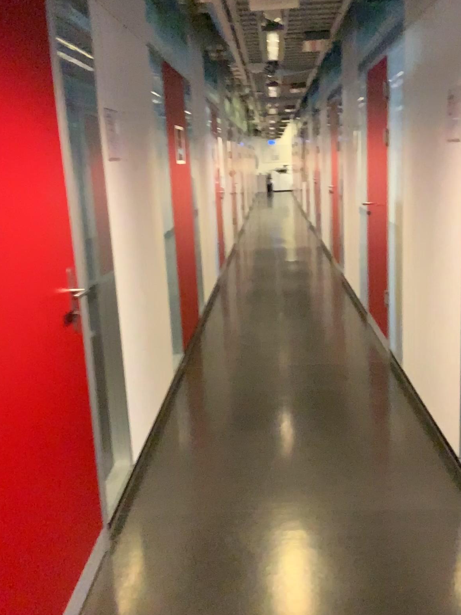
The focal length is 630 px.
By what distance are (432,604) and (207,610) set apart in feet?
2.43

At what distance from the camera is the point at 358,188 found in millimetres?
4932

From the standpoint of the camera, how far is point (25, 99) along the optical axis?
1.87m

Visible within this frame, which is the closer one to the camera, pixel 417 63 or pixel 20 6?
pixel 20 6

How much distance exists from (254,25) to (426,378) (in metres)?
2.43

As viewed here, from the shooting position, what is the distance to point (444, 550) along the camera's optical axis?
92.1 inches

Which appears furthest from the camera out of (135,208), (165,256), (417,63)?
(165,256)

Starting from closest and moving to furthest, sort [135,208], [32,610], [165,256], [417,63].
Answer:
[32,610]
[417,63]
[135,208]
[165,256]

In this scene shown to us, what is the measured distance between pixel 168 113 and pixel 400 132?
1.81 meters

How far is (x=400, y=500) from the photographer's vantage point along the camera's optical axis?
8.83 feet

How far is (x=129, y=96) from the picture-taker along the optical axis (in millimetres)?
3382

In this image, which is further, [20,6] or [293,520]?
[293,520]

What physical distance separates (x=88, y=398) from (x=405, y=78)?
2242 mm

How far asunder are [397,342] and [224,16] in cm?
219

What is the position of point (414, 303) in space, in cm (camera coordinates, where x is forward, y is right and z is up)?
(340, 100, 2)

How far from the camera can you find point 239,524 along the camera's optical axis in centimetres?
259

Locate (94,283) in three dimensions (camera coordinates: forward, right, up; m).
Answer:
(2.69, -0.58, 0.10)

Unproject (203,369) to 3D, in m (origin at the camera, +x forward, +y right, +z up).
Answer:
(4.51, -0.19, -0.44)

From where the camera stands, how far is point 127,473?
9.73 feet

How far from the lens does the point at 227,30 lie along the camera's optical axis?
406cm

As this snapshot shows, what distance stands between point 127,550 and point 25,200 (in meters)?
1.40

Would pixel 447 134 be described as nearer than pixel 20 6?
No

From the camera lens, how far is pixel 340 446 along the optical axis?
322cm
